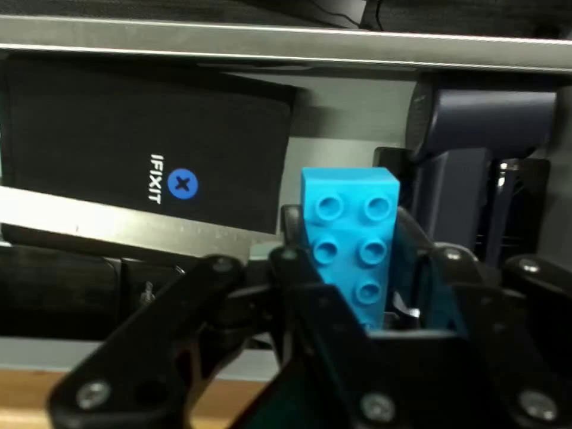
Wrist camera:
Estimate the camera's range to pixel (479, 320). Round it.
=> Roughly 9 centimeters.
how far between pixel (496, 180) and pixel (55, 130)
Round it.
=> I'd say 32 centimeters.
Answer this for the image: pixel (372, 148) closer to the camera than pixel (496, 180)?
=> no
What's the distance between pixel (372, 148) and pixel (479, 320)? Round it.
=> 28 centimeters or so.
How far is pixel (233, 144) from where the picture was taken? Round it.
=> Looks like 32 centimeters.
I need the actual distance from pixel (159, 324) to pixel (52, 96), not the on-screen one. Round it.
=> My estimate is 28 centimeters.
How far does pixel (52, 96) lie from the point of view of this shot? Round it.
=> 31 centimeters or so.
